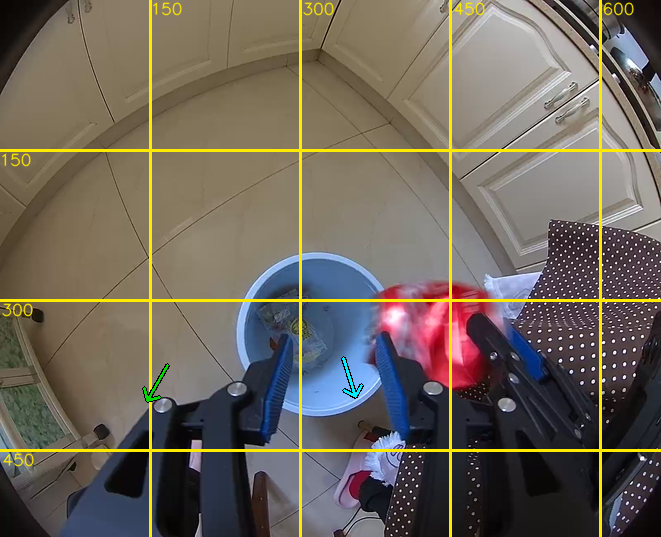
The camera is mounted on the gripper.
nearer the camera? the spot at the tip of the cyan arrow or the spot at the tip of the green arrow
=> The spot at the tip of the cyan arrow.
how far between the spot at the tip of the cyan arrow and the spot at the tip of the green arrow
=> 0.509 meters.
